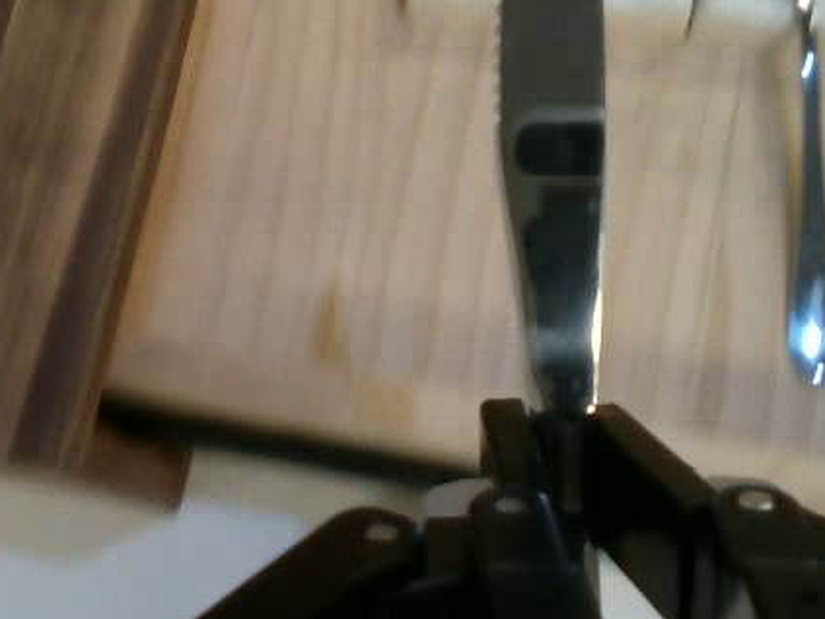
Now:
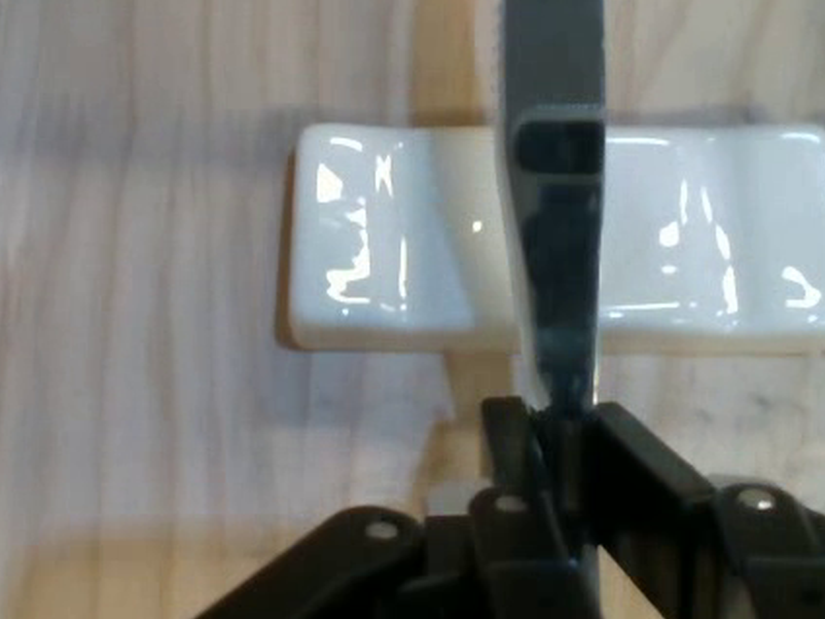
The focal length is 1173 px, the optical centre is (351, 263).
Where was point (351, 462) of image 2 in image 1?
[431, 73]
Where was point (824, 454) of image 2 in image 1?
[681, 86]
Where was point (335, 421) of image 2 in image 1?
[425, 53]
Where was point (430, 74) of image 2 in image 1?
out of view
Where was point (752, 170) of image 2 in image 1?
out of view
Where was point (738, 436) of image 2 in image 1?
[636, 75]
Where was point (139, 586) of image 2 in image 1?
[315, 123]
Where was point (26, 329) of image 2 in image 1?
out of view
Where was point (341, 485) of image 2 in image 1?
[424, 84]
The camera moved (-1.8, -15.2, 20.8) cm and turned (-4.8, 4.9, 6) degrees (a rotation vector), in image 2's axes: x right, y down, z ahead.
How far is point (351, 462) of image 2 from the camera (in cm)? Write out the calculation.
Same point in image 1: (431, 73)
Lens distortion: small
With the camera's turn undone = (431, 73) rotated by (4.8, -4.9, -6) degrees = (305, -31)
Shift in y = -31 - 462 = -493 px
Pixels from centre = -31 - 263 = -294 px
Depth = (focal length × move down - pixels from centre × move ahead) / shift = (1173 × (-15.2) - (-294) × 20.8) / (-493) = (-17829.6 - (-6115.2)) / (-493) = -11714.4 / (-493) = 23.8 cm
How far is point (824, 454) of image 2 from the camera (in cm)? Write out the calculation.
Same point in image 1: (681, 86)
Lens distortion: small
With the camera's turn undone = (681, 86) rotated by (4.8, -4.9, -6) degrees = (555, -40)
Shift in y = -40 - 454 = -494 px
Pixels from centre = -40 - 263 = -303 px
Depth = (focal length × move down - pixels from centre × move ahead) / shift = (1173 × (-15.2) - (-303) × 20.8) / (-494) = (-17829.6 - (-6302.4)) / (-494) = -11527.2 / (-494) = 23.3 cm
